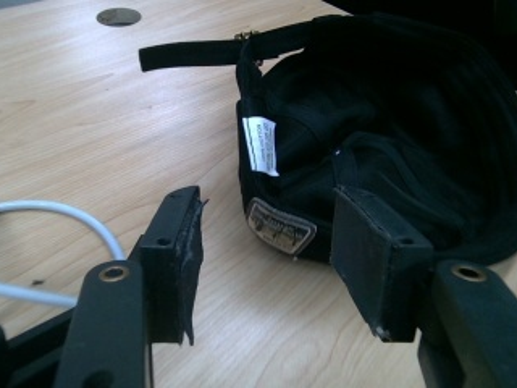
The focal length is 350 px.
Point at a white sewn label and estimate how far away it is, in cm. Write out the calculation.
Pixel: (259, 146)
Edge pixels: (247, 147), (273, 145)
Apparent span = √((273 - 247)² + (147 - 145)²) = 26 px
Real span ≈ 1.3 cm
Distance from the camera = focal length · real span / apparent span = 350 · 1.3 / 26 = 17.5 cm
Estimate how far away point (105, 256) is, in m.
0.200
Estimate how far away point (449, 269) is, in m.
0.067
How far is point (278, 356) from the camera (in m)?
0.171
